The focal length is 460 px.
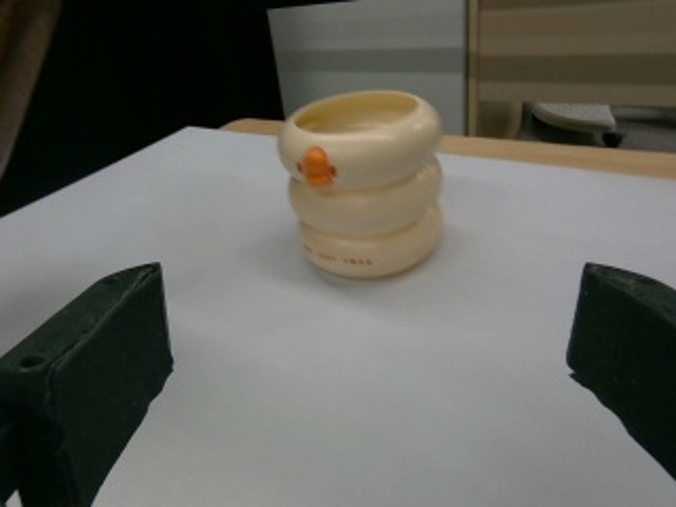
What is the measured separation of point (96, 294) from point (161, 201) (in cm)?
40.6

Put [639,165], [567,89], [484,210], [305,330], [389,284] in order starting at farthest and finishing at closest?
[567,89] > [639,165] > [484,210] > [389,284] > [305,330]

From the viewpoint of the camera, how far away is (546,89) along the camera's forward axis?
1.340 meters

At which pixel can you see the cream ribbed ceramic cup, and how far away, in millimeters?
(364, 184), 262 millimeters

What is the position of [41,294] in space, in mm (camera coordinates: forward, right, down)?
(345, -228, 32)

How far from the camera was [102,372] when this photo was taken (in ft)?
0.224

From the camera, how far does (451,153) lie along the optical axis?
49.6 centimetres

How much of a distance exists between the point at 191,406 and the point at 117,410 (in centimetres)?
18.0

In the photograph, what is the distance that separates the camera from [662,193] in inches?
13.50

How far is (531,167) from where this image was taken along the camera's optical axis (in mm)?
404

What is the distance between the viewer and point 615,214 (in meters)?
0.329

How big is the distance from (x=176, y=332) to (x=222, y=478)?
0.112m

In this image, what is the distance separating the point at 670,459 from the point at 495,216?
0.944 ft

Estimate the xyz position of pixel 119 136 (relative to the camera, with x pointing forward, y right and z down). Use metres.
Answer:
(1.398, -0.677, -0.363)

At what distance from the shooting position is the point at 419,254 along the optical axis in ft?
0.990

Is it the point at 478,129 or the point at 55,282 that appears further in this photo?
the point at 478,129

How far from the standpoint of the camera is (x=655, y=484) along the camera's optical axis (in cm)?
17.7

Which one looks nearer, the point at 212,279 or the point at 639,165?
the point at 212,279
